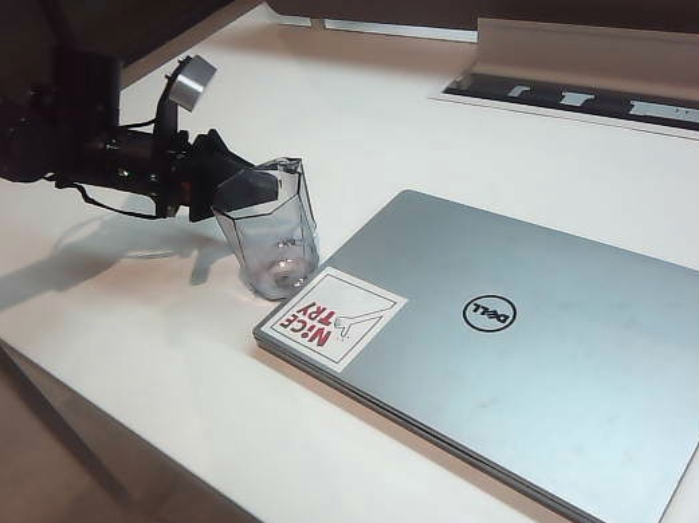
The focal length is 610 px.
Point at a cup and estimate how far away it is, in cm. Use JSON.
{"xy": [262, 208], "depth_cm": 53.9}
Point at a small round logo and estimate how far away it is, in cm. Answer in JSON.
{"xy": [489, 314], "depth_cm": 47.7}
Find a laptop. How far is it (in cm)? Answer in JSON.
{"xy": [566, 361], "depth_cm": 43.2}
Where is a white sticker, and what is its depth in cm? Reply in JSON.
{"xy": [340, 311], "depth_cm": 51.2}
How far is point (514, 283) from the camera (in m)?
0.495
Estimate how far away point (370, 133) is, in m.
0.747
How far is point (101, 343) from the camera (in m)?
0.573
